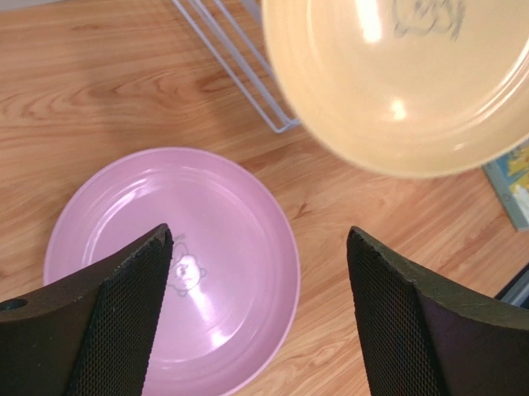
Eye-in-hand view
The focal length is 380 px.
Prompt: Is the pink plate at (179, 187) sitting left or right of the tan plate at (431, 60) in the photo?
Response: left

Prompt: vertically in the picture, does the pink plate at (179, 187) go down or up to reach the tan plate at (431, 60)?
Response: up

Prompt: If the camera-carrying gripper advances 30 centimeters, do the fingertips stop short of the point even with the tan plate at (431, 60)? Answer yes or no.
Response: no

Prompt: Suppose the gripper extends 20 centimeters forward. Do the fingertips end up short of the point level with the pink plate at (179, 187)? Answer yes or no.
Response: no

